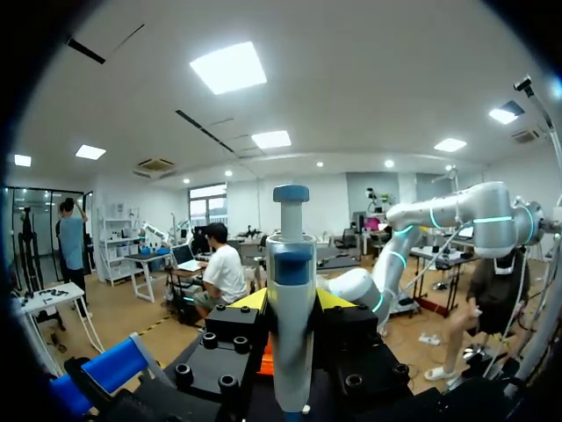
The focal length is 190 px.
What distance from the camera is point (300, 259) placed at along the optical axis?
0.078 m

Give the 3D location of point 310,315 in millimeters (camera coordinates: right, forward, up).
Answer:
(10, 83, -47)

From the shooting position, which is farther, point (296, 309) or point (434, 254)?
point (434, 254)

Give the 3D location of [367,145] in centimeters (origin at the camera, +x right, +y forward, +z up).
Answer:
(158.8, 339.7, 153.6)

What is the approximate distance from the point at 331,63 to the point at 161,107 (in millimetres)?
1953

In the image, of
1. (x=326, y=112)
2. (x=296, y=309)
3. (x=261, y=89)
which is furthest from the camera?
(x=326, y=112)

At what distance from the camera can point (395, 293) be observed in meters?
0.467

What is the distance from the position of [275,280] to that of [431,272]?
13.797ft

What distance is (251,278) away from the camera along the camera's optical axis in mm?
3693

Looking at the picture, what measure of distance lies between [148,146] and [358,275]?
352.9 cm

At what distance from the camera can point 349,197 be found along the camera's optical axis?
5201 millimetres

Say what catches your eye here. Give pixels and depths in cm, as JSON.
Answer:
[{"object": "pipette", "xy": [291, 326], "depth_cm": 8.0}]

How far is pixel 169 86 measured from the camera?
1235 millimetres

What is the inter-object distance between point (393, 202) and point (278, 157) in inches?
99.86

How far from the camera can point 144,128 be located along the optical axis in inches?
71.12

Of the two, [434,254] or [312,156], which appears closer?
[434,254]

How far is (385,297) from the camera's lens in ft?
1.420

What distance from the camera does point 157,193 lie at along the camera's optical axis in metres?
4.502
